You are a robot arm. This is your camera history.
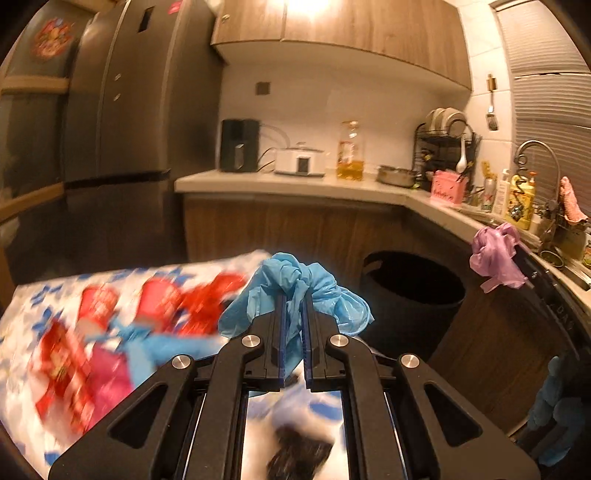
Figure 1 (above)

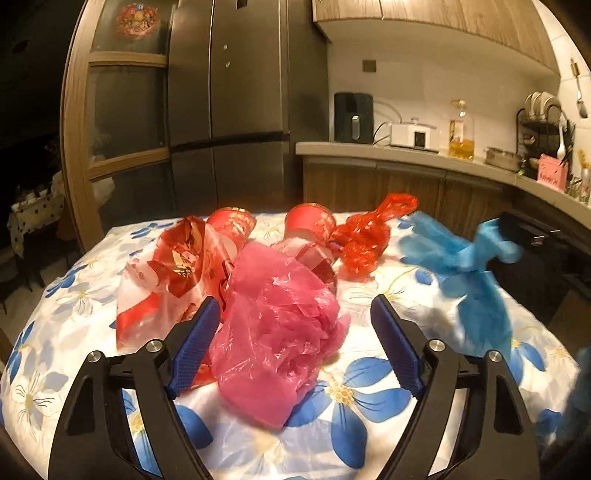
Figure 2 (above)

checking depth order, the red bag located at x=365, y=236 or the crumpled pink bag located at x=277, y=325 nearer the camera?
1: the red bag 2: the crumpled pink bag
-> 2: the crumpled pink bag
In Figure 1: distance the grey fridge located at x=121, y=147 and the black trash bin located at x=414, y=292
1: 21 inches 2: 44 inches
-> 2: 44 inches
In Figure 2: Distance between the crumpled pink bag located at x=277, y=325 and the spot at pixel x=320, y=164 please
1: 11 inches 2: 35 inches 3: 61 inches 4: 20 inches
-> 2: 35 inches
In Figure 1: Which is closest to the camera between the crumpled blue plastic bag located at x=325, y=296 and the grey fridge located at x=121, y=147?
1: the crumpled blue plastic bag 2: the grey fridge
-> 1: the crumpled blue plastic bag
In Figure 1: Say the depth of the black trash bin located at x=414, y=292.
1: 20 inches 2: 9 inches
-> 1: 20 inches
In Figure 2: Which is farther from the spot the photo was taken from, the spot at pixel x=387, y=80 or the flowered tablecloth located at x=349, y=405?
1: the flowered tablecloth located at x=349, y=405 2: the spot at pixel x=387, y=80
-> 2: the spot at pixel x=387, y=80
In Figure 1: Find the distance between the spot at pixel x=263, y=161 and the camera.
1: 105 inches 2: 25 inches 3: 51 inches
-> 3: 51 inches
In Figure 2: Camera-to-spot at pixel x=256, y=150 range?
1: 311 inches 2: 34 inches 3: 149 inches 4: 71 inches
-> 2: 34 inches
